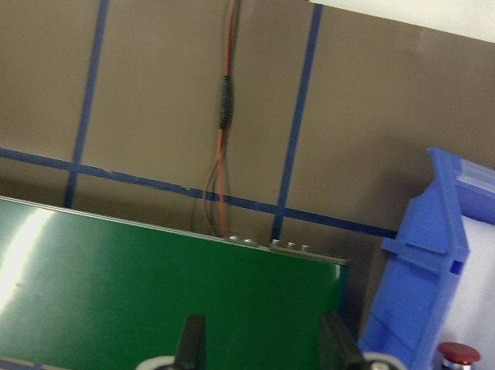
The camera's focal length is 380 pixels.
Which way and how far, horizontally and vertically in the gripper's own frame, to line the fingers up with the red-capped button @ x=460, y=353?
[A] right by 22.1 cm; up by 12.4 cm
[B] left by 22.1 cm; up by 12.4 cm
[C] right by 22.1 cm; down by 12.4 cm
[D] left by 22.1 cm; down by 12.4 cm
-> [C]
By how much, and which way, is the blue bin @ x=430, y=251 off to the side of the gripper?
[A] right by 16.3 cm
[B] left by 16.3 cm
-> [A]
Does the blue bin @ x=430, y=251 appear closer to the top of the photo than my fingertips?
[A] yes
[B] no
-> [A]
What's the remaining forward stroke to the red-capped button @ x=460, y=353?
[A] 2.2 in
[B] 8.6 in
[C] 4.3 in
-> [B]
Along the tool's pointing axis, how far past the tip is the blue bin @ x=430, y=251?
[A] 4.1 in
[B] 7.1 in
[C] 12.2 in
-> [B]
